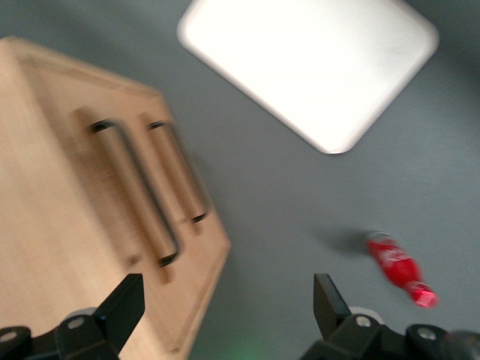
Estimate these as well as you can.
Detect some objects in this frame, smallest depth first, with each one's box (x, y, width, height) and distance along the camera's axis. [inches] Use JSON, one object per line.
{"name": "wooden cabinet", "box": [0, 38, 230, 321], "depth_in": 11.2}
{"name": "red coca-cola bottle", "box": [365, 232, 73, 76], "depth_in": 18.3}
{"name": "white rectangular tray", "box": [178, 0, 260, 154], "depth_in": 20.6}

